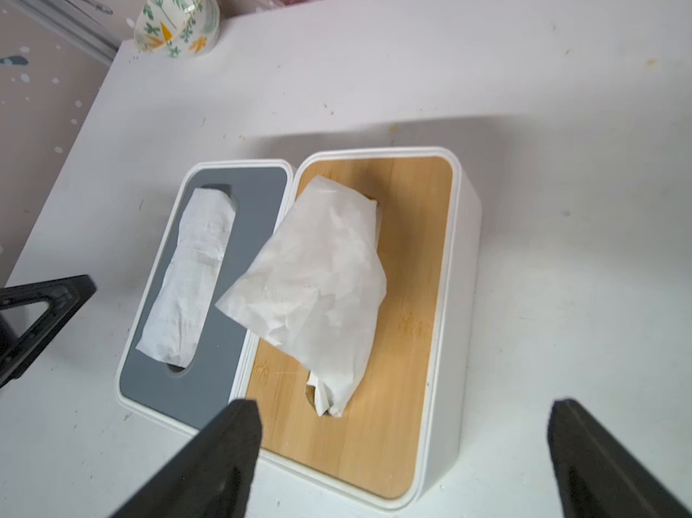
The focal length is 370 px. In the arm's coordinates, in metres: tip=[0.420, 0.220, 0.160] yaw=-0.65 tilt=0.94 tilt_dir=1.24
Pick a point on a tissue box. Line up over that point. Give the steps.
Tissue box: at (378, 453)
Where the gripper would land: (495, 398)
Gap right in the image ≈ -0.050 m
Gap up in the image ≈ -0.023 m
Image right, in the arm's axes = (cos(yaw), sin(yaw)) = (cos(-0.65), sin(-0.65)) = (0.796, -0.605)
Image up, in the arm's axes = (-sin(yaw), cos(yaw)) = (0.605, 0.796)
Move = gap right × image right + gap up × image up = -0.050 × (0.796, -0.605) + (-0.023) × (0.605, 0.796) = (-0.054, 0.012) m
Goal = tip + move = (0.420, 0.220) + (-0.054, 0.012) = (0.366, 0.232) m
Distance to move = √((-0.054)² + 0.012²) = 0.055 m
Lined up before moving (within 0.02 m)? 0.055 ≥ 0.02, so no
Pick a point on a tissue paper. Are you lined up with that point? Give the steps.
Tissue paper: at (173, 326)
Where the gripper would land: (495, 398)
Gap right in the image ≈ -0.208 m
Gap up in the image ≈ 0.039 m
Image right, in the arm's axes = (cos(yaw), sin(yaw)) = (cos(-0.65), sin(-0.65)) = (0.796, -0.605)
Image up, in the arm's axes = (-sin(yaw), cos(yaw)) = (0.605, 0.796)
Move = gap right × image right + gap up × image up = -0.208 × (0.796, -0.605) + 0.039 × (0.605, 0.796) = (-0.142, 0.157) m
Goal = tip + move = (0.420, 0.220) + (-0.142, 0.157) = (0.278, 0.377) m
Distance to move = √((-0.142)² + 0.157²) = 0.212 m
Lined up (within 0.02 m)? 0.212 ≥ 0.02, so no
